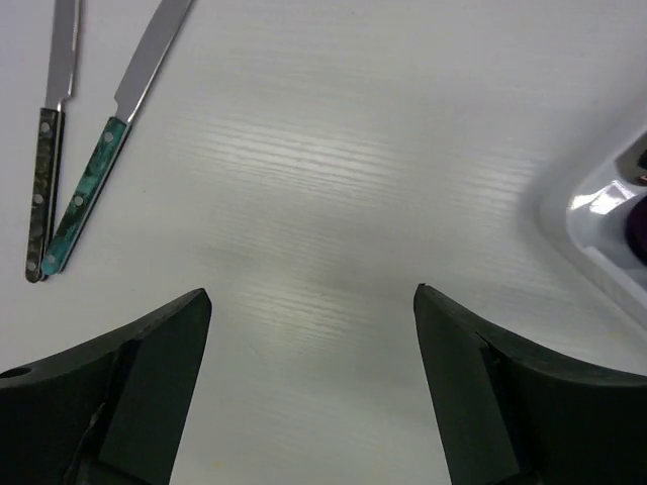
Does pixel (577, 333) or the dark-handled knife @ (50, 141) sit farther from the camera?
The dark-handled knife @ (50, 141) sits farther back.
What's the distance to the teal-handled knife @ (99, 163) from the camera position?
Somewhere near 244 millimeters.
Assess if pixel (112, 289) is at a larger distance from the camera than pixel (472, 208).
yes
Pixel (51, 147) vs pixel (363, 43): is the first one farther from the camera?
yes
